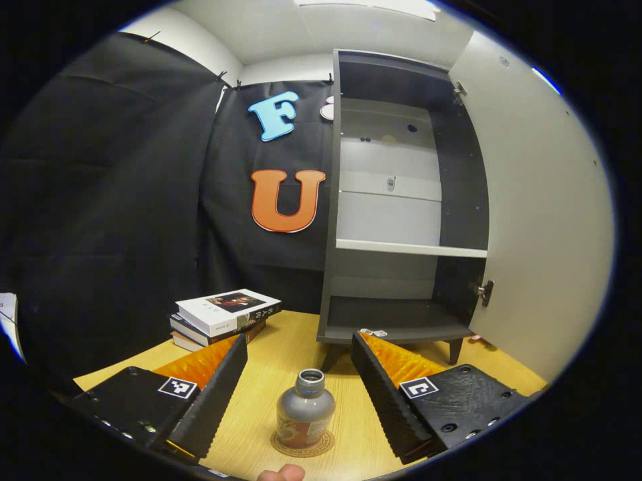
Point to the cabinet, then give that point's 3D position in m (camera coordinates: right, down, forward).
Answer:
(400, 200), at (0.239, -0.134, 0.595)

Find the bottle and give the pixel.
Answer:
(305, 418)

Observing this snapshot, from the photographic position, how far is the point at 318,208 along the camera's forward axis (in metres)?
0.78

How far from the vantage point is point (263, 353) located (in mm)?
463

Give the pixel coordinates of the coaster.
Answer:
(304, 451)

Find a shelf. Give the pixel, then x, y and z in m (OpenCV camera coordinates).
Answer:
(410, 249), at (0.155, 0.017, 0.344)

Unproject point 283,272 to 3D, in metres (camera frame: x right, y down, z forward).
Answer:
(-0.140, 0.137, 0.795)

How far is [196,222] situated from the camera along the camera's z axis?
30.60 inches

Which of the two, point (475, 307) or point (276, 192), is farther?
point (276, 192)

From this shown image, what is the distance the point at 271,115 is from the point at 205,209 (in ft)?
1.97

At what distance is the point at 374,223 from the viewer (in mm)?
608

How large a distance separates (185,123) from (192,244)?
61.9 cm

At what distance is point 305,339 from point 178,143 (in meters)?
0.97

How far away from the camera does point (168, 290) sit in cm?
65.4

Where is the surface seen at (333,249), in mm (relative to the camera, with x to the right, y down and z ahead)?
(21, 18, 365)

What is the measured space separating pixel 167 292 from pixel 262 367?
1.764ft

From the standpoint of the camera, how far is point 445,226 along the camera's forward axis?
0.56 metres

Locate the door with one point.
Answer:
[541,207]

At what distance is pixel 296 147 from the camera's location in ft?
2.72

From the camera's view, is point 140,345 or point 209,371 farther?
point 140,345

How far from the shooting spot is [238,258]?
31.80 inches

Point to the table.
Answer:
(507, 364)

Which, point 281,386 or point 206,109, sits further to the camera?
point 206,109
